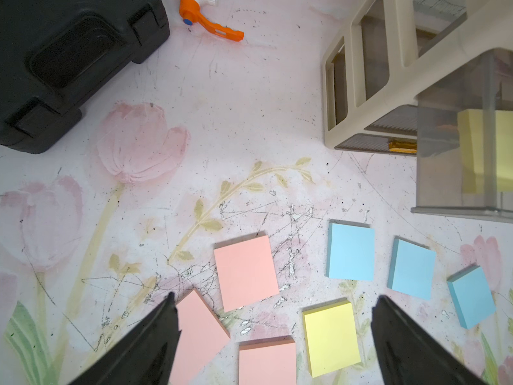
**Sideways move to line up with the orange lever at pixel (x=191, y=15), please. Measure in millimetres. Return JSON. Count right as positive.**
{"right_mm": -122}

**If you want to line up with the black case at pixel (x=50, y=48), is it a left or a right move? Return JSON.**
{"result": "left"}

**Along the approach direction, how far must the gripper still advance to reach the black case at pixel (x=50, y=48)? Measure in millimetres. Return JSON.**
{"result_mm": 207}

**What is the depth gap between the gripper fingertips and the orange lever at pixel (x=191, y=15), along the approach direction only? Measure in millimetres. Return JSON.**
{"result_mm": 322}

